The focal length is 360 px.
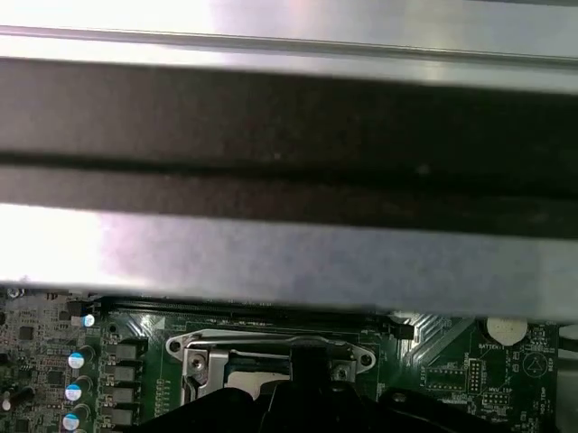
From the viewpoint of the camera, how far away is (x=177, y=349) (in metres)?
0.178

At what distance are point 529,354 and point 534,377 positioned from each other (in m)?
0.011

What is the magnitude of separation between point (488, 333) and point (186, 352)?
0.484ft

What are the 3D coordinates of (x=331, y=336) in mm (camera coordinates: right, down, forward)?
(21, 55, 172)

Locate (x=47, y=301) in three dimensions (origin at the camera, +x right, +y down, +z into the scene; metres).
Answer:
(-0.121, 0.041, 0.179)

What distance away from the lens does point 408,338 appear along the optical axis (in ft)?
0.564

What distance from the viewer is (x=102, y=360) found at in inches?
6.98

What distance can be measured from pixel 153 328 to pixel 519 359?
18.4 centimetres

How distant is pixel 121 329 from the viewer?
0.178 metres

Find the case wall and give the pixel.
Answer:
(289, 135)

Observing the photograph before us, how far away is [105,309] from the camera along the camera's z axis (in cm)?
17.6

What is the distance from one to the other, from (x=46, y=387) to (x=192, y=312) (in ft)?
0.272

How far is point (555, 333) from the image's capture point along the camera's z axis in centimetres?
17.9

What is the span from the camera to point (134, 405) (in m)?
0.174

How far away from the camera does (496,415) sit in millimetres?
177
